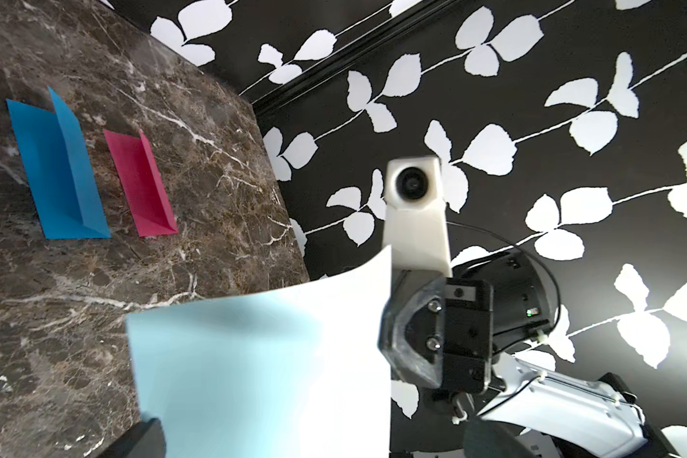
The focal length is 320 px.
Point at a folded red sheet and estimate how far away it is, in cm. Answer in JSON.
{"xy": [142, 186], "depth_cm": 38.3}
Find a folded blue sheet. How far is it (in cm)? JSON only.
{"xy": [62, 170], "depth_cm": 29.9}
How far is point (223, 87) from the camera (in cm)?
67.9
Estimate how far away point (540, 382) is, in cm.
32.0
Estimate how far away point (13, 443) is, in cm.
21.0
